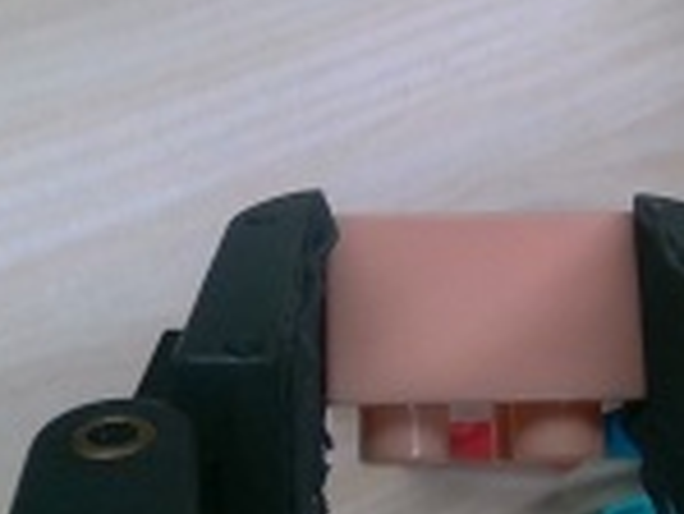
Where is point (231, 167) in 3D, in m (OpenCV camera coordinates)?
(-0.023, -0.019, 0.214)

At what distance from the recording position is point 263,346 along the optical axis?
80 mm

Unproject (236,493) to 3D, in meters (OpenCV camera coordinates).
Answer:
(-0.008, 0.019, 0.080)

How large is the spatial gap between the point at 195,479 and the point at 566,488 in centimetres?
13.7

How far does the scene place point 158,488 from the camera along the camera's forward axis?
6.8 cm

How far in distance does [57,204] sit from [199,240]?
1.23 inches

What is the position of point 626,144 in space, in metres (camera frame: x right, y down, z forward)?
(0.062, -0.025, 0.214)

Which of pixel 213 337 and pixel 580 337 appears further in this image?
pixel 580 337

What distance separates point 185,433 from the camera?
0.074m

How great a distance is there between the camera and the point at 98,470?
70 millimetres

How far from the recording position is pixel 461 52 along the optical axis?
22.2cm

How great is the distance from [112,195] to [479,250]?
0.120m

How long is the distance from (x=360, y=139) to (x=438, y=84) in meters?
0.022

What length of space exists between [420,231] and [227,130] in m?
0.111

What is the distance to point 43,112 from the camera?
0.219 meters

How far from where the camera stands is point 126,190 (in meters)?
0.213

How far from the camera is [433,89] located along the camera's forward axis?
0.720 ft

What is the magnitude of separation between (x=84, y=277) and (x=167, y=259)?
0.017 m

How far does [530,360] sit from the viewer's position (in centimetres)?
10.6
